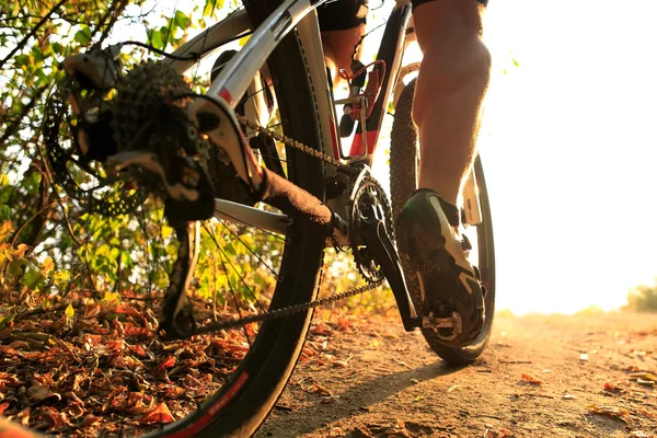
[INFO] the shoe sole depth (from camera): 1.2 m
